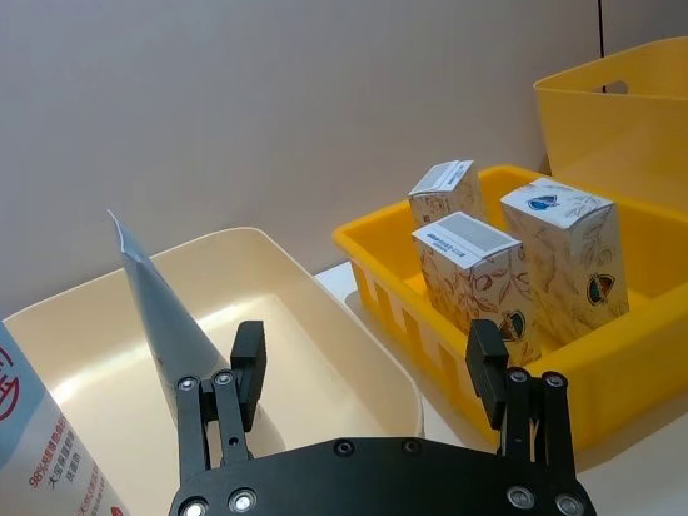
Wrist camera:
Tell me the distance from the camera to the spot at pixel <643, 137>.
around 391 mm
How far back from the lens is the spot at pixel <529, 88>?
around 536 mm
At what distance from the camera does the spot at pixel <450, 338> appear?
around 252 mm
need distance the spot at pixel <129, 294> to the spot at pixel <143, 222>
around 67 mm
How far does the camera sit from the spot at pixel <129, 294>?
around 448 mm
